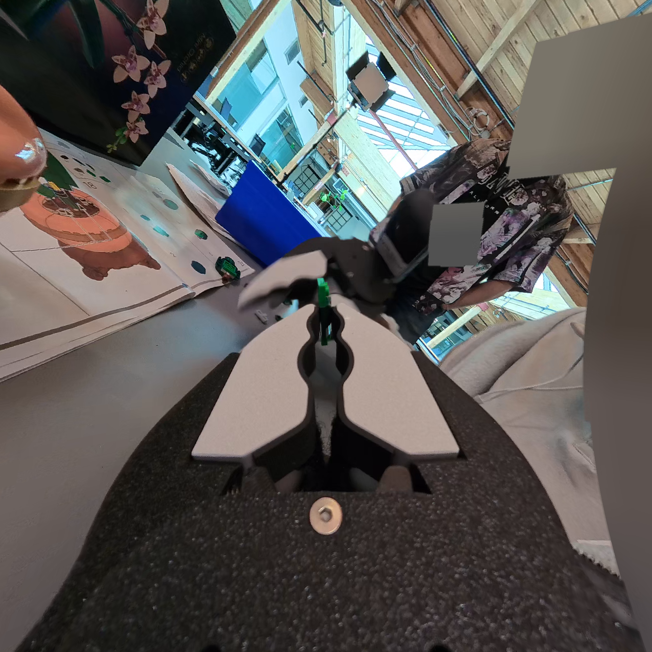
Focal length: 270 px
Find the depth of the spot at pixel (x=399, y=245). A rough figure will do. Use a full sentence.

The depth at the spot at pixel (x=399, y=245) is 25 cm.

Find the depth of the spot at pixel (x=283, y=38). A rough figure will do. Use a full sentence.

The depth at the spot at pixel (x=283, y=38) is 473 cm.

Find the depth of the spot at pixel (x=76, y=314). A rough figure will do. Use a full sentence.

The depth at the spot at pixel (x=76, y=314) is 14 cm.

Find the depth of the spot at pixel (x=55, y=345). A rough figure will do. Use a full sentence.

The depth at the spot at pixel (x=55, y=345) is 12 cm.

Find the depth of the spot at pixel (x=260, y=315). A rough figure will do. Use a full sentence.

The depth at the spot at pixel (x=260, y=315) is 31 cm.

Find the depth of the spot at pixel (x=25, y=277). A rough figure will do. Use a full sentence.

The depth at the spot at pixel (x=25, y=277) is 13 cm.

